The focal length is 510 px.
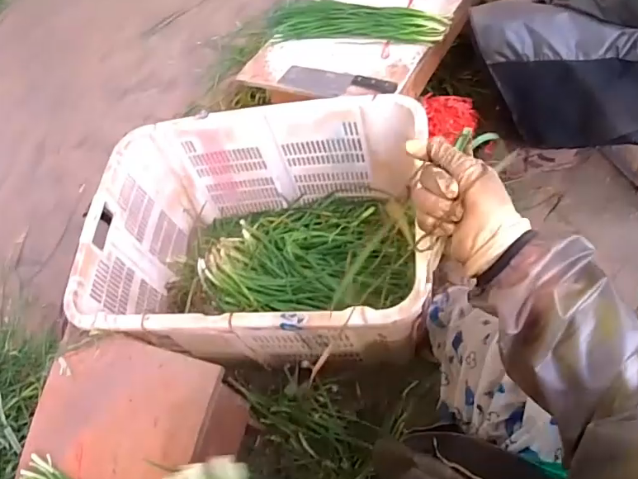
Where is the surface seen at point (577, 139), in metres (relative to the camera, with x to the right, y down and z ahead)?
(0.550, -0.232, 0.984)

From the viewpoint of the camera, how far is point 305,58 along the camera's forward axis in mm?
1159

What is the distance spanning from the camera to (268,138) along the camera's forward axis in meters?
1.100

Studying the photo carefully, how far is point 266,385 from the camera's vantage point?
1.058m

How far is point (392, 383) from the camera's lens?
3.437 ft

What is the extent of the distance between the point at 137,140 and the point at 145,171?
9.4cm

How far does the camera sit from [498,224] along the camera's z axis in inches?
15.21

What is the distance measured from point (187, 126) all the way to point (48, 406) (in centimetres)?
64.1

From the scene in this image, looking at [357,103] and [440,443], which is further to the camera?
[357,103]

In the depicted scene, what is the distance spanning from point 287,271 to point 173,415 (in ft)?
1.356

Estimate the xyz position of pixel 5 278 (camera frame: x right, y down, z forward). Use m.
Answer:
(-1.100, 0.097, 1.518)

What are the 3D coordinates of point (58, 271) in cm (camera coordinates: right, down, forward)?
(-81.6, 7.6, 143.3)

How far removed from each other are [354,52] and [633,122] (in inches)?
25.25

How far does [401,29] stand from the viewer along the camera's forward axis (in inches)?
43.05

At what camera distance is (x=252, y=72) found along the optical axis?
1.197 meters

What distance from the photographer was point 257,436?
1024 millimetres

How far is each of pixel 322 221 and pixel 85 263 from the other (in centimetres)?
54.5

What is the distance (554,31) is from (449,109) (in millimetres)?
297

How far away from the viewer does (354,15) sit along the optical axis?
115.7 cm

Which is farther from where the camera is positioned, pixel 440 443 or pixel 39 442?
pixel 39 442
